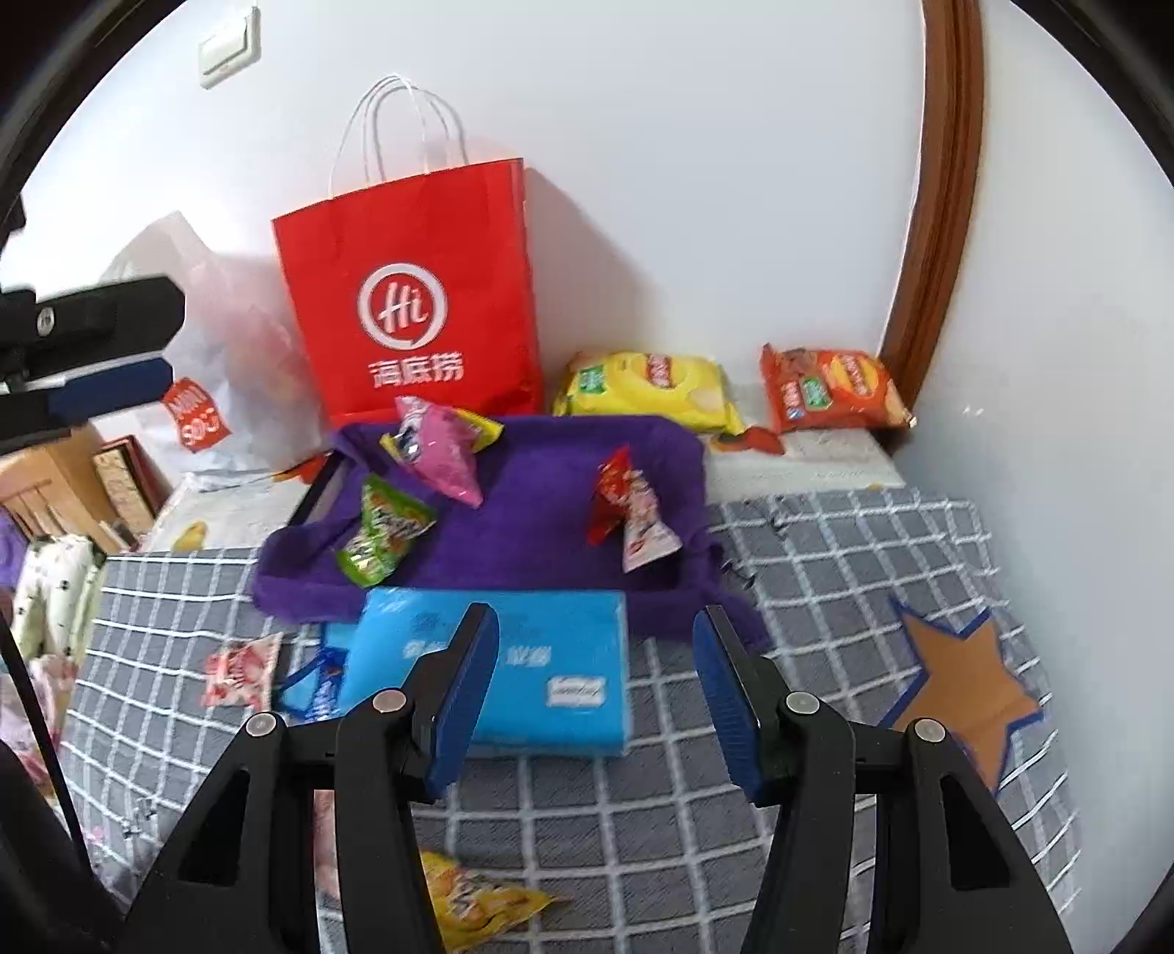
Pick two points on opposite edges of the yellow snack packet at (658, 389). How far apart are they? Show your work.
Real span ≈ 16.6 cm
Edge pixels: (567, 380), (727, 397)
Span in pixels = √((727 - 567)² + (397 - 380)²) = 161 px
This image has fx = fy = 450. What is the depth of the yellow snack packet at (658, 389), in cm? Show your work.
Distance from the camera = focal length · real span / span in pixels = 450 · 16.6 / 161 = 46.4 cm
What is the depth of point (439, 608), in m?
0.24
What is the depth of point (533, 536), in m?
0.35
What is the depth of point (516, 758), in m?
0.23
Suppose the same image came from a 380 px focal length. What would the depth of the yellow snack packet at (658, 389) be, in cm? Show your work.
Distance from the camera = focal length · real span / span in pixels = 380 · 16.6 / 161 = 39.2 cm
